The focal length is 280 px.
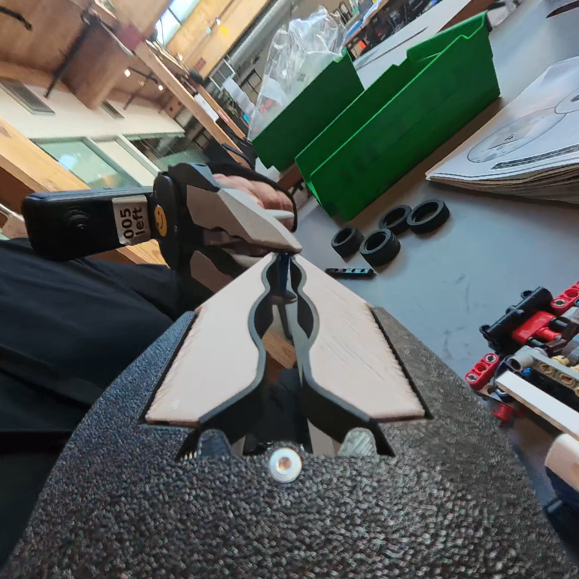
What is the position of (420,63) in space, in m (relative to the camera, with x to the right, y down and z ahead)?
(0.232, -0.405, 0.499)

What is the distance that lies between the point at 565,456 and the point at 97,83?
5.887 m

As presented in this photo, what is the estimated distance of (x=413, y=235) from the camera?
333 millimetres

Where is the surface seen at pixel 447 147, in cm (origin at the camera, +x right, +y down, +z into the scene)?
(22.6, -20.4, 40.5)

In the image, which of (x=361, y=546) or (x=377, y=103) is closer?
(x=361, y=546)

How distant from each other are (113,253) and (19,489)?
0.725 m

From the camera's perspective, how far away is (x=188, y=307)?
398 mm

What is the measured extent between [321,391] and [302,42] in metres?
0.758

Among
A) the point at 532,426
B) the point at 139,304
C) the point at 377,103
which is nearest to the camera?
the point at 532,426

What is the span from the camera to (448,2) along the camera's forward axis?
714mm

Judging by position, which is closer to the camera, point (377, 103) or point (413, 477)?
point (413, 477)

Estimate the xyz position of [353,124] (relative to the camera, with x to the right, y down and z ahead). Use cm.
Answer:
(12.6, -32.8, 55.9)

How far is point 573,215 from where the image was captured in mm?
216

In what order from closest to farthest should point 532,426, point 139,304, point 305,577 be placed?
point 305,577 → point 532,426 → point 139,304

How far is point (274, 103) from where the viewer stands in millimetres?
693

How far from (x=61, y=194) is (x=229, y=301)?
171 millimetres

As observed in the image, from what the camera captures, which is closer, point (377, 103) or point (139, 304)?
point (139, 304)

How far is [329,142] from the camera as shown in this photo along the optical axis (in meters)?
0.570

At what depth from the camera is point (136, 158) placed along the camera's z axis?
453.4cm

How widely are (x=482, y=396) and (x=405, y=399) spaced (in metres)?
0.142

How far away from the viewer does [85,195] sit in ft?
0.626

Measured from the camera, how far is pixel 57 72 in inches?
145.61

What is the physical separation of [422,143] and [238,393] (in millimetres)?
466
